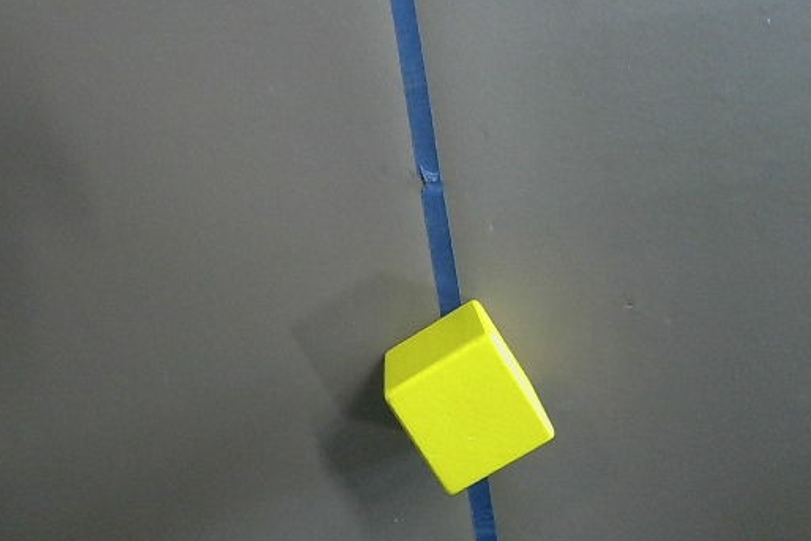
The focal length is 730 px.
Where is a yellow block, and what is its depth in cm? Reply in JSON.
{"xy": [461, 395], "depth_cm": 28.0}
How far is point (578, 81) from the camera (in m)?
0.31
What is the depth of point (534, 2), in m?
0.31
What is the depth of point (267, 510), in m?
0.34
